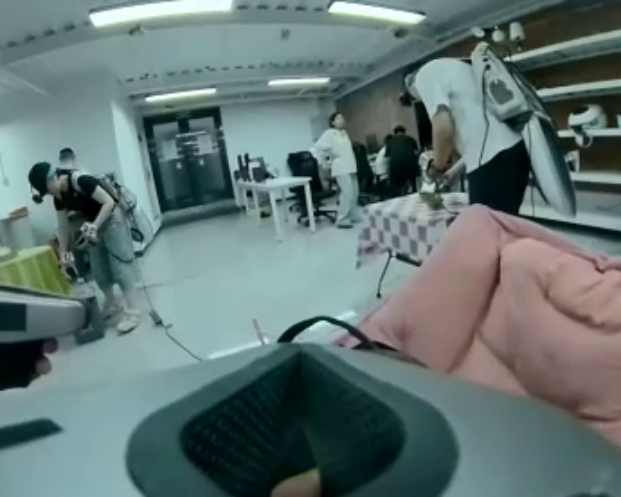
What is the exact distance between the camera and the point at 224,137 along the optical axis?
4685mm

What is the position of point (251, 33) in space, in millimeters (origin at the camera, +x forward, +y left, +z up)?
(2917, 802, 2878)

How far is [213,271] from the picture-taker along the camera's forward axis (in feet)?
9.340

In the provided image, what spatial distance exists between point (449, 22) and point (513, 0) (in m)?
1.077

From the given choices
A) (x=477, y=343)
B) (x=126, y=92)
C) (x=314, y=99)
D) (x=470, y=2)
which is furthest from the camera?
(x=314, y=99)

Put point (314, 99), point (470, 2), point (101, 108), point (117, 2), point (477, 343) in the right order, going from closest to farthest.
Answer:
point (477, 343), point (117, 2), point (470, 2), point (101, 108), point (314, 99)

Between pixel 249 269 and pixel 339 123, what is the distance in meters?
2.244

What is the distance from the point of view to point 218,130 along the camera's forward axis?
187.40 inches

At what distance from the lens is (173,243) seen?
4112 mm

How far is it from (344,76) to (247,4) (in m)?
2.795

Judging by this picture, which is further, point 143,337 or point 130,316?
point 130,316

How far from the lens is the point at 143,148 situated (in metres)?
4.580

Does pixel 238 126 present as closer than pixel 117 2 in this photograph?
No

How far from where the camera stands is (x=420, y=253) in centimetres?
135.3

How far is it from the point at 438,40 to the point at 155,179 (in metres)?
5.669

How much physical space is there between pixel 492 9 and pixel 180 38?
4.197m

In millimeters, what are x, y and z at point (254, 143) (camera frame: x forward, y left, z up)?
(4791, 1059, 1974)

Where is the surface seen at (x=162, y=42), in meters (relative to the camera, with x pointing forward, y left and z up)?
(2.619, 1.930, 2.614)

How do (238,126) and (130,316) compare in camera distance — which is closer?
(130,316)

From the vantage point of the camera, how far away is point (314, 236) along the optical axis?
356.3 centimetres

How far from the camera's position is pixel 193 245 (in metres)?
3.881

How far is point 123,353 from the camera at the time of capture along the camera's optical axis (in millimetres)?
1582

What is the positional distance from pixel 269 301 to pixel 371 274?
34.58 inches
